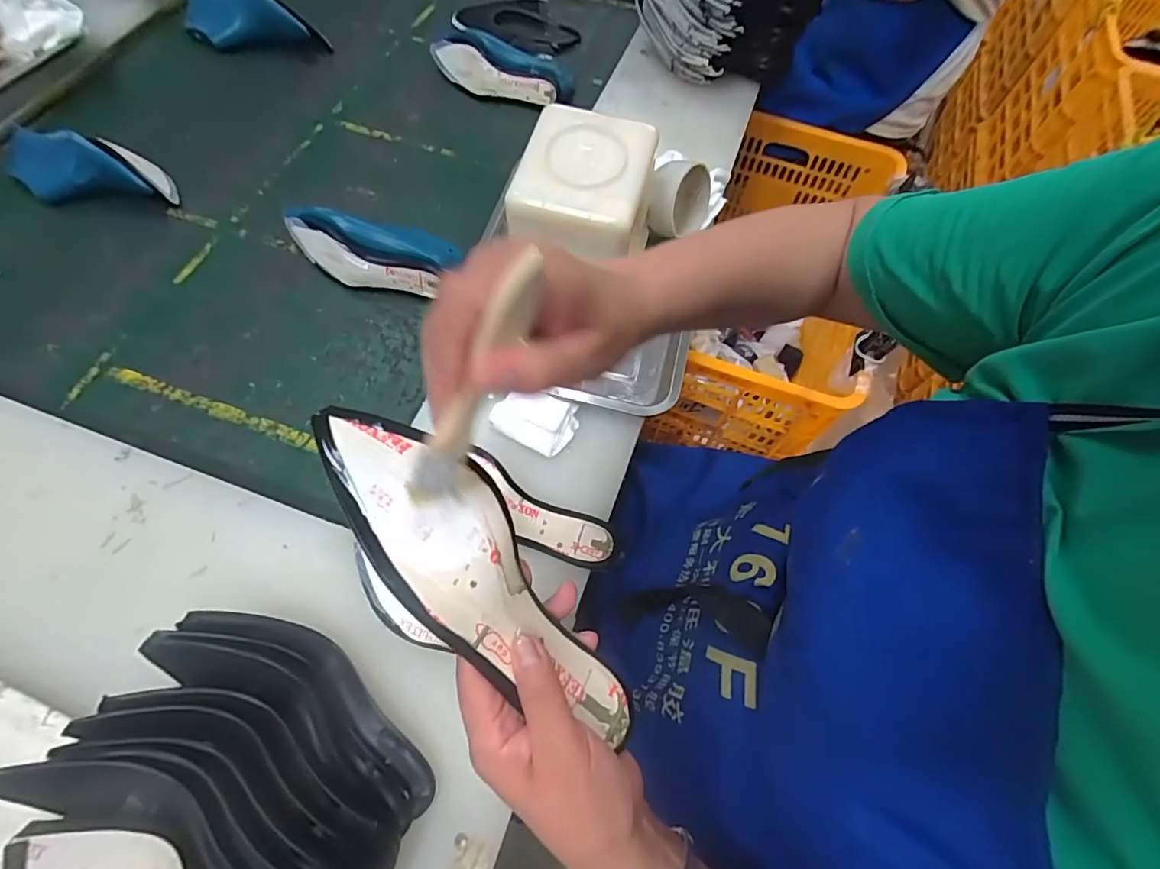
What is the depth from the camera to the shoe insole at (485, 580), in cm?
26.8
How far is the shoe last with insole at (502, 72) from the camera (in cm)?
88.2
